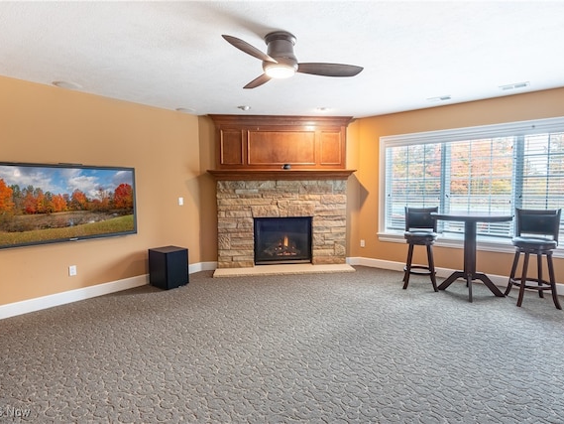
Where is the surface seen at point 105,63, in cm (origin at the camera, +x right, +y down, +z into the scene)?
(-162, -137, 298)

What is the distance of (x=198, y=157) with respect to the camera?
202 inches

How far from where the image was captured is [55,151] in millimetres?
3667

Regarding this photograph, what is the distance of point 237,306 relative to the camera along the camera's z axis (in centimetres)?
360

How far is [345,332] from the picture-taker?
2.92 metres

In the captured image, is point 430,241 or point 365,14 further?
point 430,241

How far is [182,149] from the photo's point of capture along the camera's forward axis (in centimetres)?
493

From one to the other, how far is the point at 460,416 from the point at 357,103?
3722mm

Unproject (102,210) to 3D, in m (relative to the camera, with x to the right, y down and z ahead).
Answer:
(-2.23, -0.02, 4.03)

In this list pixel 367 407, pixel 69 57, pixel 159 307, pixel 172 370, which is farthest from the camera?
pixel 159 307

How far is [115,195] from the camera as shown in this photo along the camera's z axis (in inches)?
163

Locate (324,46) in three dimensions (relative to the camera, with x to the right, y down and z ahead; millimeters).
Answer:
(359, -1386, 2642)

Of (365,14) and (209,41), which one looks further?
(209,41)

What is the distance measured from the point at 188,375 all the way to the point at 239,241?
2.96m

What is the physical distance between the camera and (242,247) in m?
5.19

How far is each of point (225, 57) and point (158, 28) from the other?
25.4 inches

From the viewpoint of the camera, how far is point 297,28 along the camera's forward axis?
7.67 ft

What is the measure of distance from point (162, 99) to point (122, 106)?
1.74 feet

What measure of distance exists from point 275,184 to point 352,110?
166 cm

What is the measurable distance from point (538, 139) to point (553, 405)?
331 centimetres

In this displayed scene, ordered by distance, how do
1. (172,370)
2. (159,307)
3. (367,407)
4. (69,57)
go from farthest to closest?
(159,307), (69,57), (172,370), (367,407)

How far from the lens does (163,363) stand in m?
2.46
